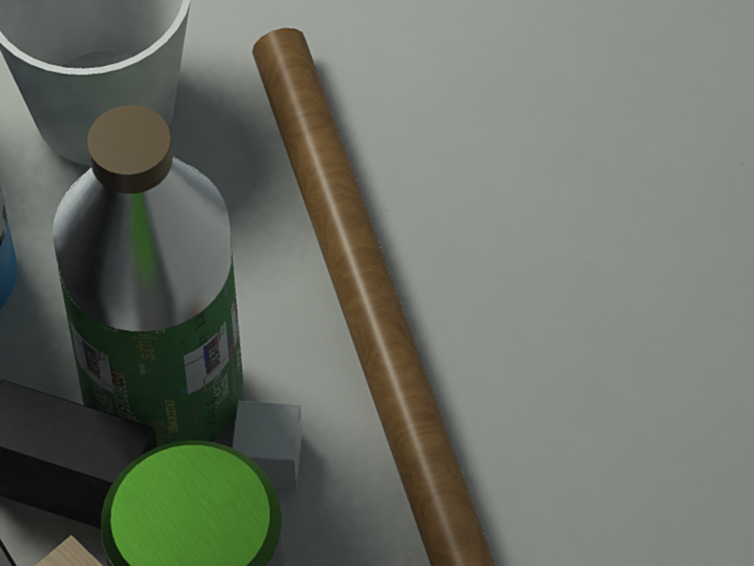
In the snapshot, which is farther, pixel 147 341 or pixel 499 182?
pixel 499 182

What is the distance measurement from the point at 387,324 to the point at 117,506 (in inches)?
7.52

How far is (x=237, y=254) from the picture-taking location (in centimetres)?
125.6

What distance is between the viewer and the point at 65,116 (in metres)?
1.24

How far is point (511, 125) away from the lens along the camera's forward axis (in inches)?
50.78

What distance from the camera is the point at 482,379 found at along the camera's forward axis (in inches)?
48.18

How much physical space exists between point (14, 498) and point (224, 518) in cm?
16.6

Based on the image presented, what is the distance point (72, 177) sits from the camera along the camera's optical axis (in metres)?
1.28

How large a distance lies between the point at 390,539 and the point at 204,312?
142mm

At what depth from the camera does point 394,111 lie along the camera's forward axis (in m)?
1.29

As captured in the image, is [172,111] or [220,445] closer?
[220,445]

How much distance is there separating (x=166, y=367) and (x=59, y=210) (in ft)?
0.25

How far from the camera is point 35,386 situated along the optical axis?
122.3 cm

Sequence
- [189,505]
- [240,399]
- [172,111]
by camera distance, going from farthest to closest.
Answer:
[172,111] > [240,399] > [189,505]

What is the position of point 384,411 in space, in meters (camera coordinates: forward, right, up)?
(1.194, 0.003, -0.053)

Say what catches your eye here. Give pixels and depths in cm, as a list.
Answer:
- box [63, 452]: 115.4 cm

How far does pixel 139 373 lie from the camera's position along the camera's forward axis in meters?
1.13

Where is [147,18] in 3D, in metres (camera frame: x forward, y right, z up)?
(1.280, -0.101, 0.117)
